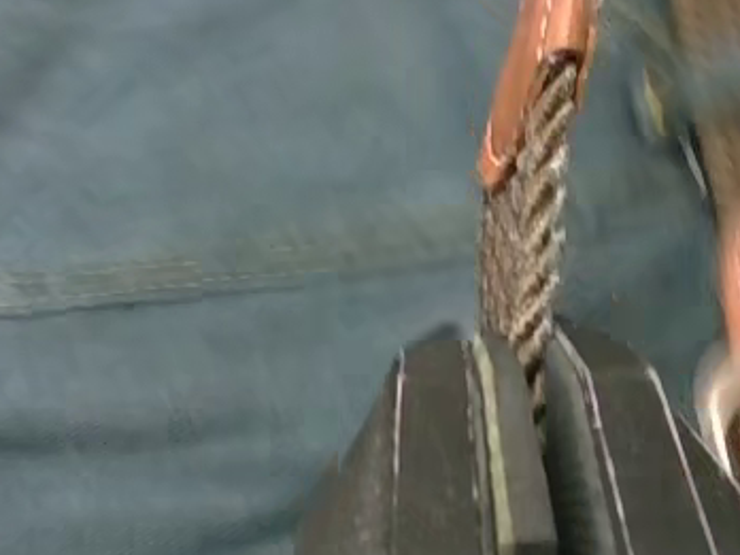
- Work out how far the point at (24, 447) is from the camera's viewpoint.
- Approx. 18.8 cm.
- is the point at (381, 273) more distant from the lens than the point at (560, 441)
Yes or no?
- Yes.
- Give the depth of the point at (413, 143) relative to the camera.
- Approx. 20.1 cm.
